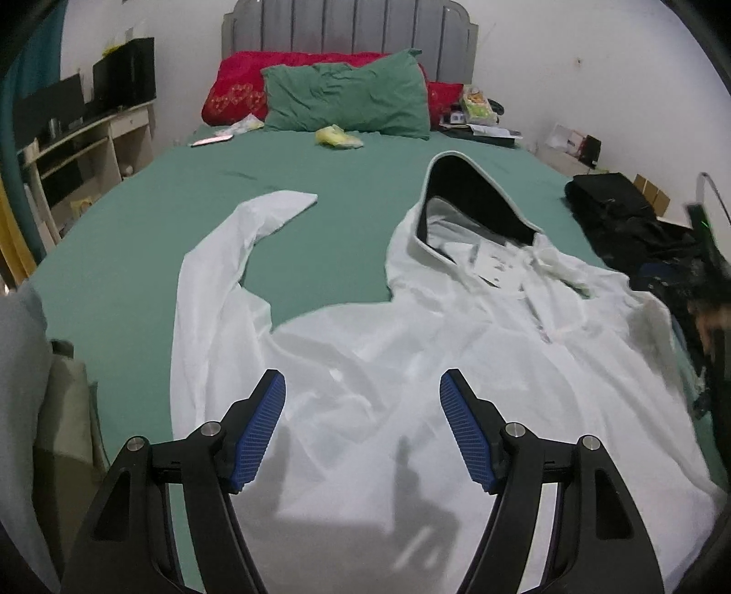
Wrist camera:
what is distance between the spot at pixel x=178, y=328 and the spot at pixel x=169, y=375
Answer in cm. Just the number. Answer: 4.0
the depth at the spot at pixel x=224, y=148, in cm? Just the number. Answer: 67.3
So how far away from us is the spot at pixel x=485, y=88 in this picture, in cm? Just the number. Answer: 127.5
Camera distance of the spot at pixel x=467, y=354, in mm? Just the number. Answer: 206
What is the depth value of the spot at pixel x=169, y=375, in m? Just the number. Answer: 0.187
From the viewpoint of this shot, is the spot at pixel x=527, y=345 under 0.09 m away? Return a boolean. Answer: false
